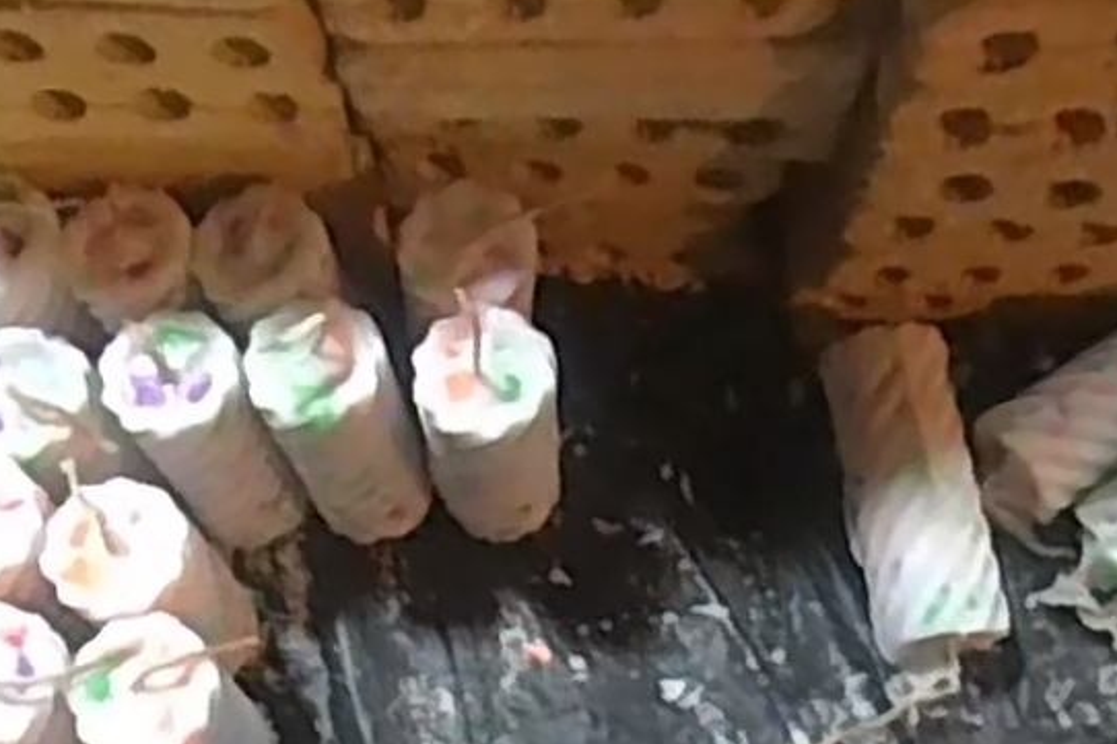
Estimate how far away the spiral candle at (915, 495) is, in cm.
64.6
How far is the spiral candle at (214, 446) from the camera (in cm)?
62.0
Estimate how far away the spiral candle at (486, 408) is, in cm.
61.8
